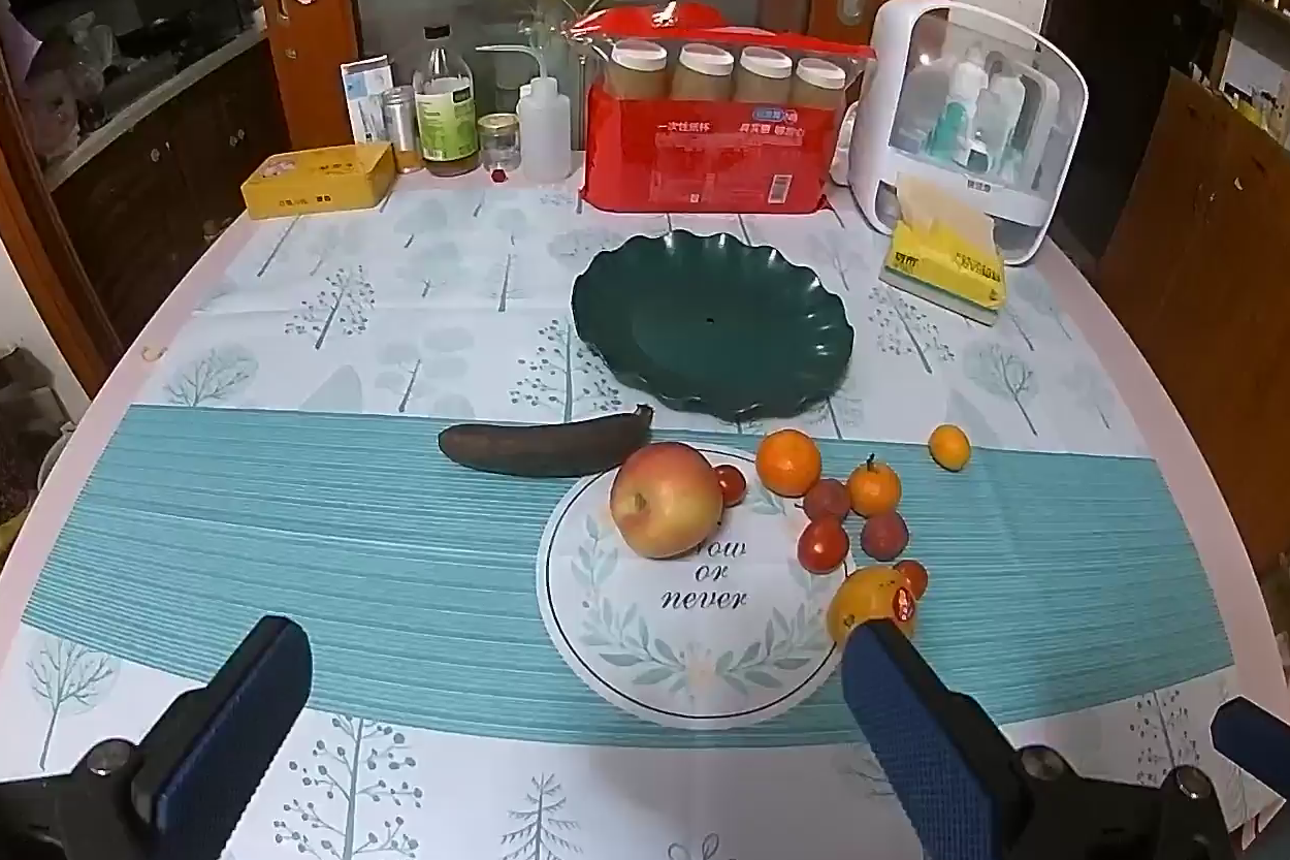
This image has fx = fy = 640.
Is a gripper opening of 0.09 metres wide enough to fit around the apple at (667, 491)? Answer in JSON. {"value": true}
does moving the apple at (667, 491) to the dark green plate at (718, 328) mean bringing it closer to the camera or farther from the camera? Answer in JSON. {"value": "farther"}
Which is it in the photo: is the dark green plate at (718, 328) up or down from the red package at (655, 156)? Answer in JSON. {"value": "down"}
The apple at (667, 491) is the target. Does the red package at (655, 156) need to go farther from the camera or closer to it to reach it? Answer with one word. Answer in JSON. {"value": "closer"}
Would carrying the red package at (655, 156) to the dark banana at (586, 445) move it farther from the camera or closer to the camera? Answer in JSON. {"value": "closer"}
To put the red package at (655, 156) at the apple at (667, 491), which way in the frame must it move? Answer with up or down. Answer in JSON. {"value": "down"}
